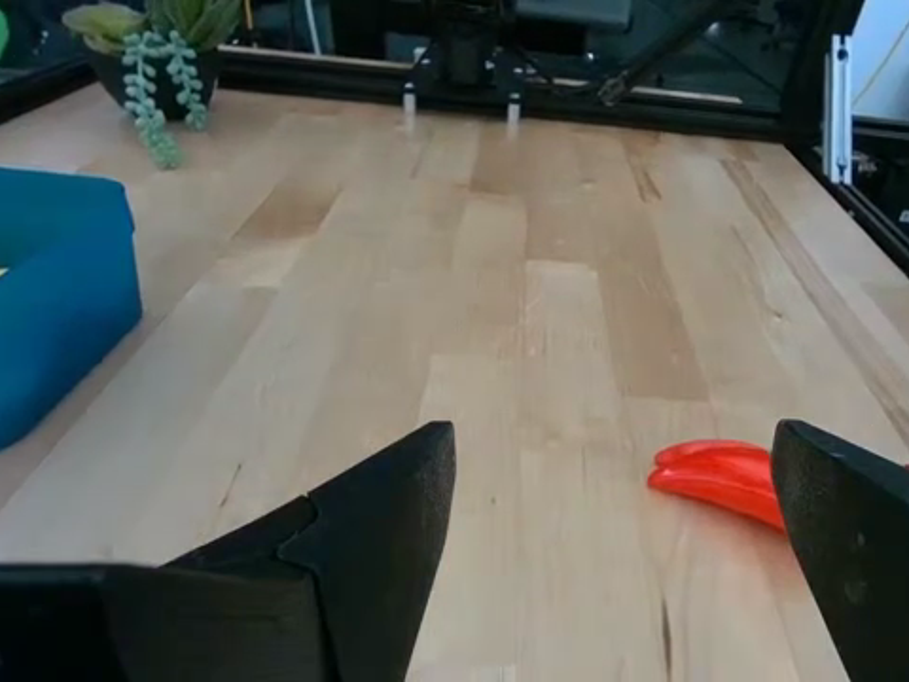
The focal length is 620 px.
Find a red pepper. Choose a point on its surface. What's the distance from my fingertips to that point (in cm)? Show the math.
Where the fingertips would meet: at (604, 455), depth ≈ 11.0 cm
Red pepper: at (712, 472), depth ≈ 24.3 cm
Ahead = object depth - fingertip depth = 24.3 - 11.0 = 13.3 cm
Right of the fingertips ≈ 5.6 cm
Down from the fingertips ≈ 3.0 cm
Total distance = √(ahead² + right² + down²) = √(13.3² + 5.6² + 3.0²) = 14.7 cm
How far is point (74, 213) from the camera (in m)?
0.290
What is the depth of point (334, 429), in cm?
26.3
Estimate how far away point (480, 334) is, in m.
0.328
